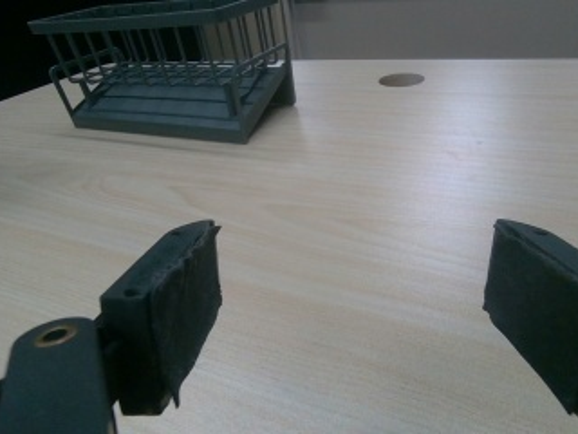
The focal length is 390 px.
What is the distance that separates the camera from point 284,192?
271 millimetres

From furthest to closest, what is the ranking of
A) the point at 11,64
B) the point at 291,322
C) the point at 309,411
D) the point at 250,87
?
the point at 11,64 > the point at 250,87 > the point at 291,322 > the point at 309,411

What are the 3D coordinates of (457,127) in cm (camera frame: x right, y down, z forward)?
(14.1, -7.4, 31.6)

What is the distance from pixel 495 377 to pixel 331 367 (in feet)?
0.207

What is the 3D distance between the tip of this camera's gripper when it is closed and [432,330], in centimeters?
8.1

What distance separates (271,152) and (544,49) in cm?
187.2

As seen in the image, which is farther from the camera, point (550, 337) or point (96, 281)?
point (96, 281)

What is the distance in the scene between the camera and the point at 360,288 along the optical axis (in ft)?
0.622

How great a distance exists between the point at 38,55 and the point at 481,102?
0.874m

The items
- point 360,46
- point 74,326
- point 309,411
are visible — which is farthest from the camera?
point 360,46

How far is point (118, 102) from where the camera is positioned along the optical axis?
0.417m

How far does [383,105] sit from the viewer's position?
14.79 inches

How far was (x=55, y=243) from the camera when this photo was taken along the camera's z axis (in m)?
0.260

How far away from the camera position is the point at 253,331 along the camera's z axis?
0.179 m

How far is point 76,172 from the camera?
1.124ft

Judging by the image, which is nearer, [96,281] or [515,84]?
[96,281]

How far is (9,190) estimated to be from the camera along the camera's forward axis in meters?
0.330

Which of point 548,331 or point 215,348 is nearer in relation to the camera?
point 548,331

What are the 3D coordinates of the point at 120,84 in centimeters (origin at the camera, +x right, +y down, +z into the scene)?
(-18.3, -14.5, 44.1)

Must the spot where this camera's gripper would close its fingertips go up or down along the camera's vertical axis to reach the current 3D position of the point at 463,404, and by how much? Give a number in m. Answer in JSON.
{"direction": "down", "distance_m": 0.061}

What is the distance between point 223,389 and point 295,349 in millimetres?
33

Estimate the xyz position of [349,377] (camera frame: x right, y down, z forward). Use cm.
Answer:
(2.4, 6.3, 15.4)

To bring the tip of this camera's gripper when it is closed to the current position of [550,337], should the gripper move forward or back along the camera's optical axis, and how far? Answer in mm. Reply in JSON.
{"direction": "back", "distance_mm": 42}

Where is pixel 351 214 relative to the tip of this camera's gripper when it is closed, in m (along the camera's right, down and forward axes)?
(0.022, -0.008, 0.128)

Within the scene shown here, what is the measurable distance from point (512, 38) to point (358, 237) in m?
1.910

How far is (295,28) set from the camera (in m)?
2.051

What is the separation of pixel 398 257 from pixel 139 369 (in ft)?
0.525
